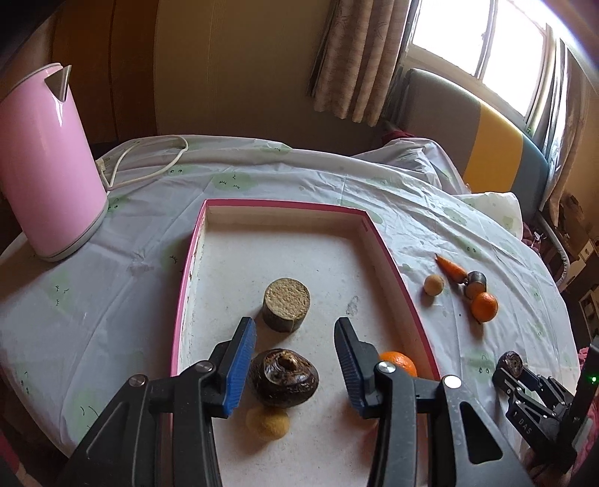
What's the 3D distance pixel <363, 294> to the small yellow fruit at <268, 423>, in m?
0.149 metres

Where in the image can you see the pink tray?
<389, 258>

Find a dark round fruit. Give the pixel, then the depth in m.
<285, 376>, 0.126 metres

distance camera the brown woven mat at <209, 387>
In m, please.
I'd need a view that shows the brown woven mat, and this one doesn't.

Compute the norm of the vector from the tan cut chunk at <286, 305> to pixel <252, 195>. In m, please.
0.184 metres

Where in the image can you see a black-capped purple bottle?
I can't find the black-capped purple bottle in this picture.

